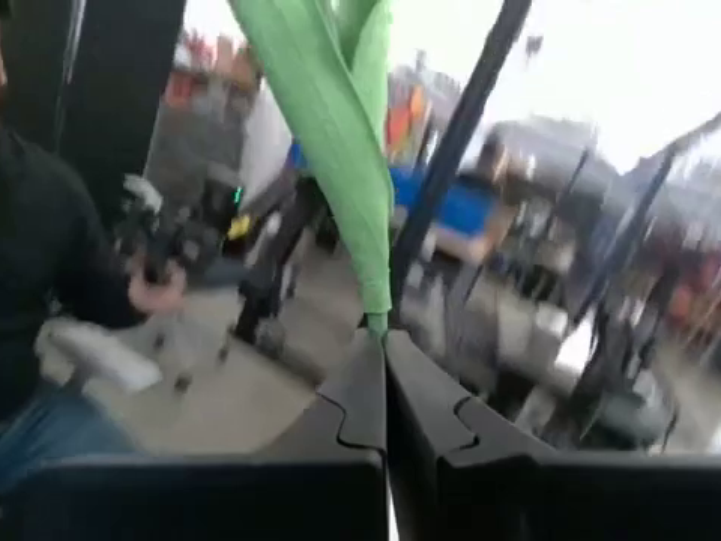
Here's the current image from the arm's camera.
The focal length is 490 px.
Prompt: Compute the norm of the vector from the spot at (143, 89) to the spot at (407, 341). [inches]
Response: 94.8

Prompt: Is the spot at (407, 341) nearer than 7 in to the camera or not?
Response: yes

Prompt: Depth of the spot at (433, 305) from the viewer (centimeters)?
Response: 160.8

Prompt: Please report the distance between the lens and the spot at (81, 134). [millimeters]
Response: 2001

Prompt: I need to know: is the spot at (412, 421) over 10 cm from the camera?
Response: no

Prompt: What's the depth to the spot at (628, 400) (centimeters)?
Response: 55.2

